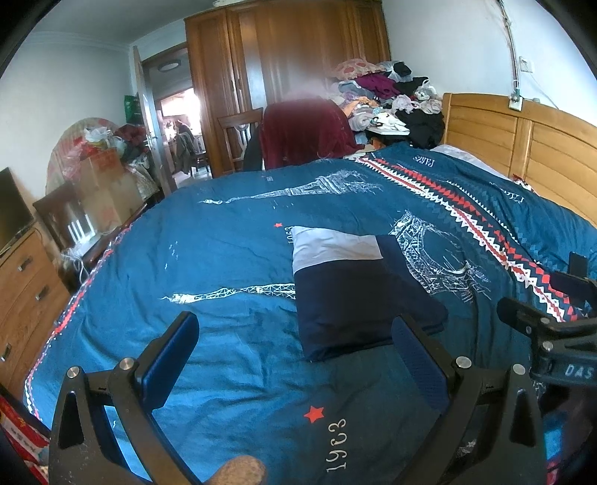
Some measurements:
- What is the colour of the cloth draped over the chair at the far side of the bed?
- Dark red
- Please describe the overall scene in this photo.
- A bedroom is seen from above a large bed with a patterned cover, on which a folded dark cloth item lies. Behind the bed are a wooden wardrobe, a chair and a heap of clothes, while a doorway, piled belongings and a set of drawers are on the left. Dark gripper parts are visible in the foreground.
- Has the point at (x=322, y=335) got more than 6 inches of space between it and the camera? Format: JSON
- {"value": true}
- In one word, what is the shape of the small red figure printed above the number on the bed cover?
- Star
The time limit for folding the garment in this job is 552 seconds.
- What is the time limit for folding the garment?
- 552 seconds
